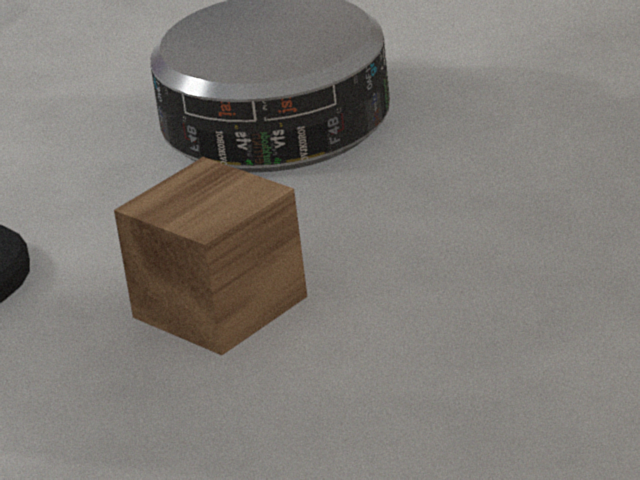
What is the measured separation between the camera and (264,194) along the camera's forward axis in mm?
615

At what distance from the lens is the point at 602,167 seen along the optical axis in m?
0.69

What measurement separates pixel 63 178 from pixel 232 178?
11.6 centimetres

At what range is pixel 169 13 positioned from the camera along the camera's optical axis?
83.9 centimetres

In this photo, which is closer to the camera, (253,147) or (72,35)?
(253,147)

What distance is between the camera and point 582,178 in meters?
0.68

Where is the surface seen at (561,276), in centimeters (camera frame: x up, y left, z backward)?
(-1.1, -7.6, -63.1)

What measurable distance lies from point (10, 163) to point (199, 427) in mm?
192

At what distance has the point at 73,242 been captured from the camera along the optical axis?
681 millimetres

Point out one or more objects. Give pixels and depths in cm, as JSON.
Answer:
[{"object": "block", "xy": [212, 254], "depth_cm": 59.5}]

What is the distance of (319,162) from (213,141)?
38mm

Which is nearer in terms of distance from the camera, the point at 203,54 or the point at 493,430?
the point at 493,430

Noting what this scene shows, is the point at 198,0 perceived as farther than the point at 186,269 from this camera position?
Yes

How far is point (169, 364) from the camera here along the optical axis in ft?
2.00

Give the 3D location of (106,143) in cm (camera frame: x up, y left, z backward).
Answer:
(3.6, 7.9, -74.2)

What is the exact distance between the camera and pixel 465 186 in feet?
2.25

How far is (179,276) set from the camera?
608 millimetres

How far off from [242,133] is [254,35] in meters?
0.05
